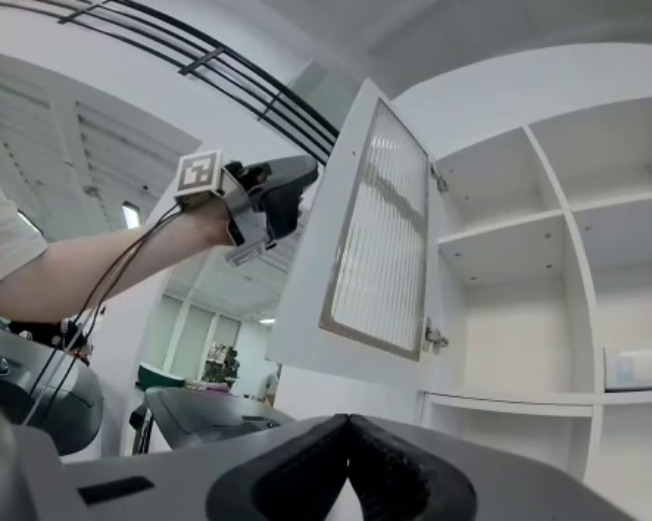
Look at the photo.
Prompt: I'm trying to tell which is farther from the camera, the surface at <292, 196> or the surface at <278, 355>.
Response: The surface at <292, 196> is further.

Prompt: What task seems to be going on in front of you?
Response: Someone wearing a hand-held gripper device seems to be opening or closing a cabinet door.

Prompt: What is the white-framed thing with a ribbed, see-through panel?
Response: It is a cabinet door, standing open on its hinges.

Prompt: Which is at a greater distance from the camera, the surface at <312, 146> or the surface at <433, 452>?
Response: The surface at <312, 146> is the farther one.

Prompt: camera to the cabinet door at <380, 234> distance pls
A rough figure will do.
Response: It's roughly 34 centimeters from the lens.

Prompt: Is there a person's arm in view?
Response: Yes, on the left.

